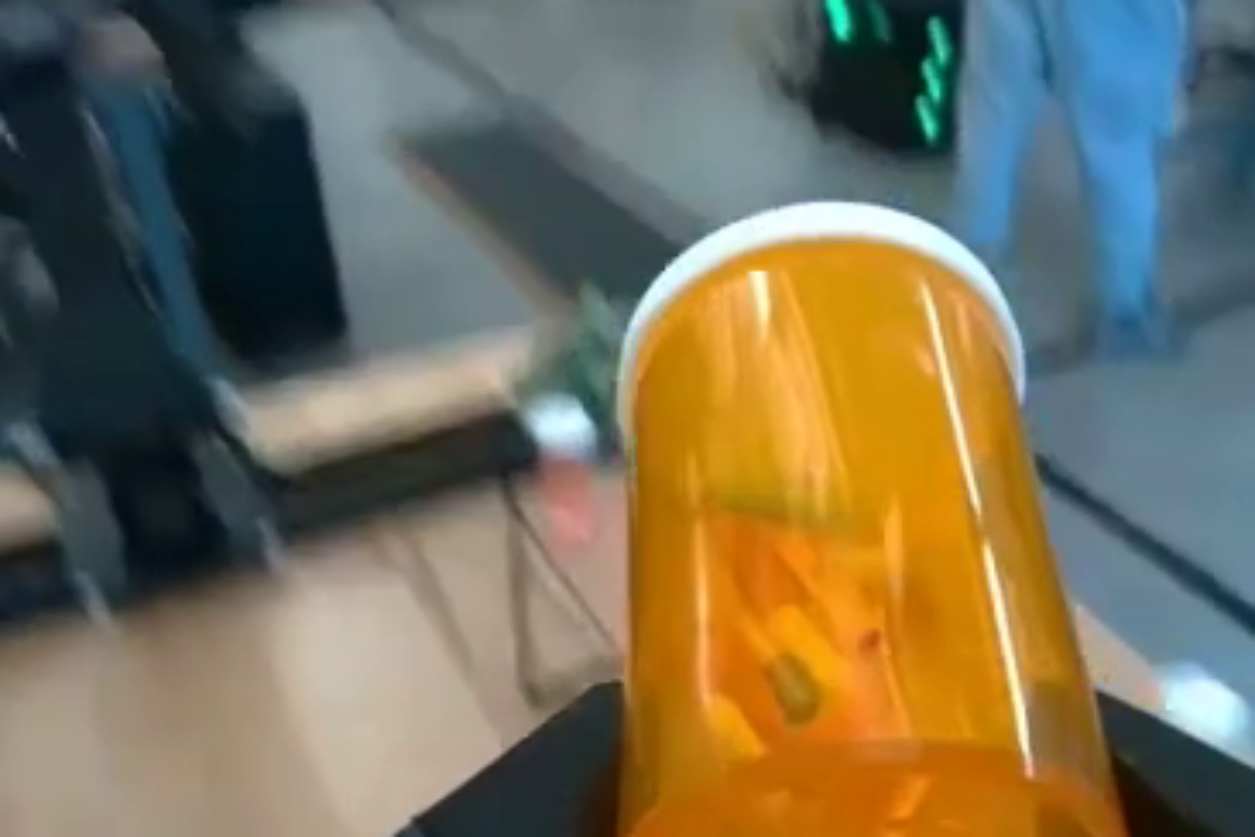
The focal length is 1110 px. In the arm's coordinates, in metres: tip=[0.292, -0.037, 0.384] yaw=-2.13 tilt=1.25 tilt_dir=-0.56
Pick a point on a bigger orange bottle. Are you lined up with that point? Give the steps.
Bigger orange bottle: at (855, 595)
Where the gripper would land if lowered straight down: (826, 738)
Error right in the picture ≈ -0.001 m
Error up in the picture ≈ -0.006 m (measured parallel to the ground, though from here the point appears above the landing spot)
Picture right, in the arm's axes = (cos(yaw), sin(yaw)) = (cos(-2.13), sin(-2.13)) = (-0.531, -0.848)
Picture up, in the arm's axes = (-sin(yaw), cos(yaw)) = (0.848, -0.531)
Move = error right · picture right + error up · picture up = -0.001 · (-0.531, -0.848) + (-0.006) · (0.848, -0.531) = (-0.005, 0.004) m
Target = tip + move = (0.292, -0.037) + (-0.005, 0.004) = (0.287, -0.033) m
Length of the move = √((-0.005)² + 0.004²) = 0.006 m
Lined up (within 0.02 m)? 0.006 < 0.02, so yes
